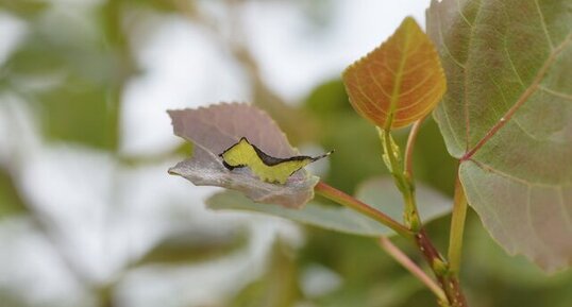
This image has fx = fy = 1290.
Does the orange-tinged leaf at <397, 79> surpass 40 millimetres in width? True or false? False.
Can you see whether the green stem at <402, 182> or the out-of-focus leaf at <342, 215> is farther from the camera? out-of-focus leaf
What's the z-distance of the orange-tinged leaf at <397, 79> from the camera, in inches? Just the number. 9.4
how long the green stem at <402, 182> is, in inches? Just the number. 0.8
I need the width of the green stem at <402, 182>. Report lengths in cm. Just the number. 0.3
